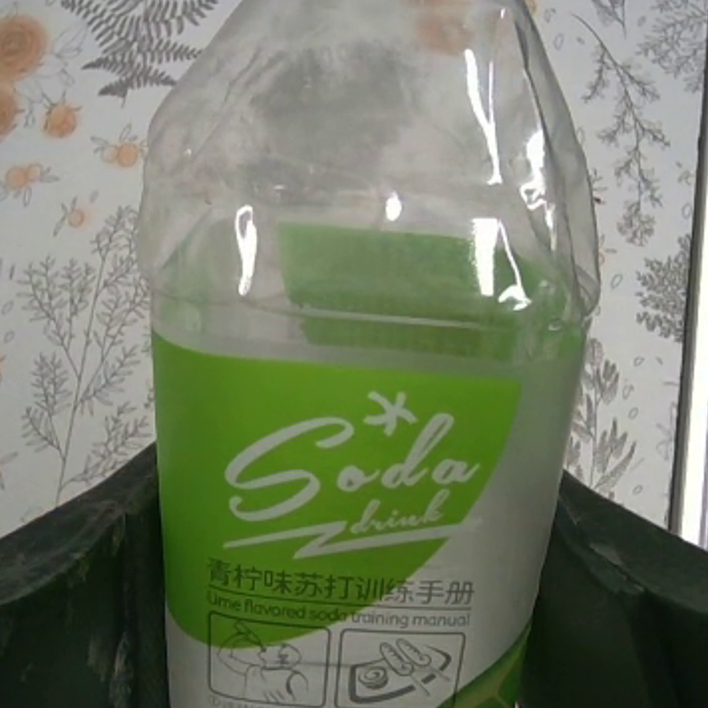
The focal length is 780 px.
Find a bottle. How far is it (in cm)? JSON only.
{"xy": [368, 241], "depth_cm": 8.3}
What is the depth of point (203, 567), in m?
0.094
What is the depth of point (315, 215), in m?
0.084
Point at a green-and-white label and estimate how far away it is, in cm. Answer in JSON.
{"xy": [354, 541], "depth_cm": 8.8}
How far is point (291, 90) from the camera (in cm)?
9.0
